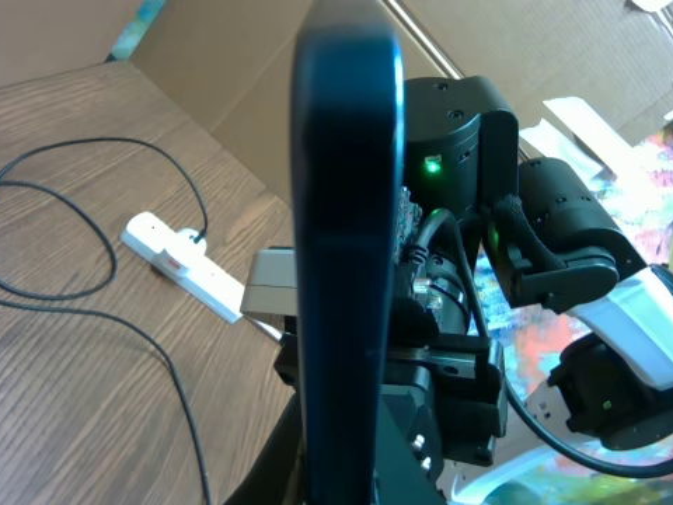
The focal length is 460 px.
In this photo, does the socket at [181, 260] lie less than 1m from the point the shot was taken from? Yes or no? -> yes
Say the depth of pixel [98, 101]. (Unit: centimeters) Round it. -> Looks like 78cm.
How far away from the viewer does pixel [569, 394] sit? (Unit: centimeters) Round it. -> About 43cm.
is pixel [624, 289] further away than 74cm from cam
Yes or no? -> no
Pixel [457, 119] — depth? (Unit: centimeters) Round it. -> Close to 20cm.
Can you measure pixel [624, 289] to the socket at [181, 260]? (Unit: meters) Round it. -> Around 0.52m, point to point.
